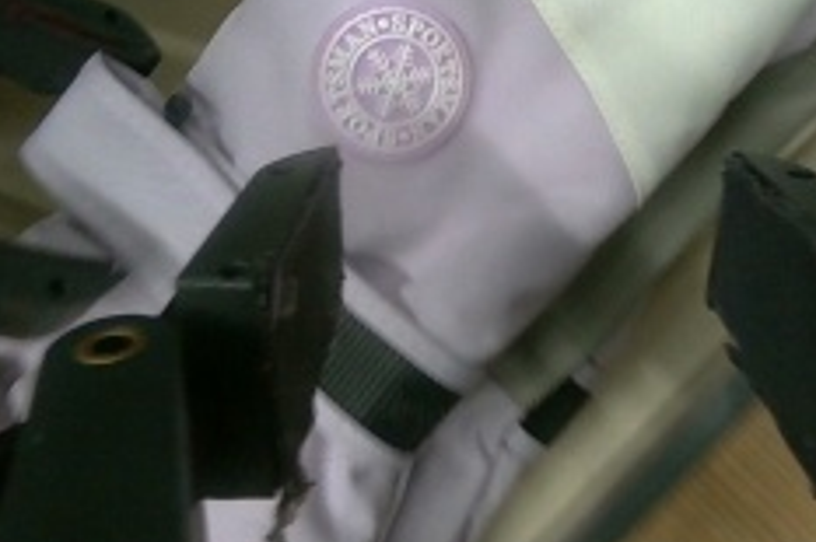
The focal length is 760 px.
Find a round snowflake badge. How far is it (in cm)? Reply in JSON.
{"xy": [393, 82], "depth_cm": 14.4}
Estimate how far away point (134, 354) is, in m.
0.067
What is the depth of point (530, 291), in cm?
13.9
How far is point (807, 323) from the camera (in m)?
0.077
